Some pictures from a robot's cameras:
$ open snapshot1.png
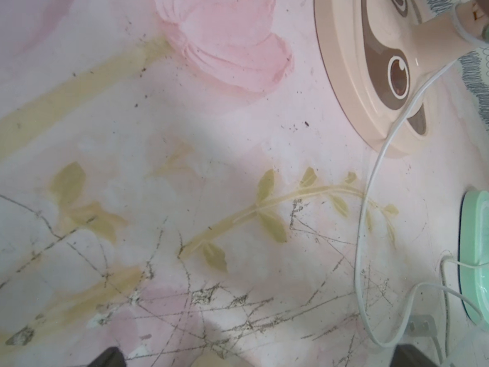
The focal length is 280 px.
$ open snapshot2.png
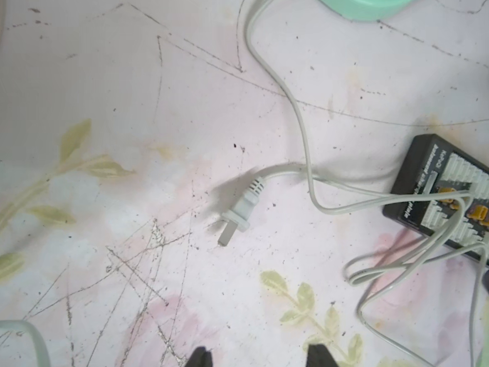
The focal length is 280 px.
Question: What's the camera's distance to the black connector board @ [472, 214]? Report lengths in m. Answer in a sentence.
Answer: The black connector board @ [472, 214] lies at roughly 0.218 m from the camera.

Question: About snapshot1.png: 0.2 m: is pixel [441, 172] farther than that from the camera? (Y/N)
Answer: Y.

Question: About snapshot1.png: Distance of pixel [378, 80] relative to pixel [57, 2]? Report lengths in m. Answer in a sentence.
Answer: In the real scene, pixel [57, 2] and pixel [378, 80] are separated by 0.239 m, point to point.

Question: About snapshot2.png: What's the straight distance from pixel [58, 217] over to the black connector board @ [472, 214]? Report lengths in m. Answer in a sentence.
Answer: The straight-line distance between pixel [58, 217] and the black connector board @ [472, 214] is 0.307 m.

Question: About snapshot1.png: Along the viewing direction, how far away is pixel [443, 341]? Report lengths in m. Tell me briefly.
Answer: The range from the camera to pixel [443, 341] is 0.317 m.

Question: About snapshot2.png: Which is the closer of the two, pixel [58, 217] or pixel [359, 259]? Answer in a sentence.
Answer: Of pixel [58, 217] and pixel [359, 259], the camera is closer to pixel [58, 217].

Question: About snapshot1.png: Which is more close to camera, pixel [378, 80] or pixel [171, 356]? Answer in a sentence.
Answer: Checking pixel [378, 80] against pixel [171, 356], the one with less depth is pixel [171, 356].

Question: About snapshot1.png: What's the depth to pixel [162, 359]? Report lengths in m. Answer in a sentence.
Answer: The estimated depth of pixel [162, 359] from the camera is 0.140 m.

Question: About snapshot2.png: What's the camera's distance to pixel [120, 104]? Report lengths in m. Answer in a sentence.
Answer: From where the picture was taken, pixel [120, 104] is about 0.189 m away.

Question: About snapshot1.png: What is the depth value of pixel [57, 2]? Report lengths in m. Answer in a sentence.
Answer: As far as I can tell, pixel [57, 2] is 0.142 m from the camera.

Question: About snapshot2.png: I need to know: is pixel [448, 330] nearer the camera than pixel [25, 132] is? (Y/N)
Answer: N.

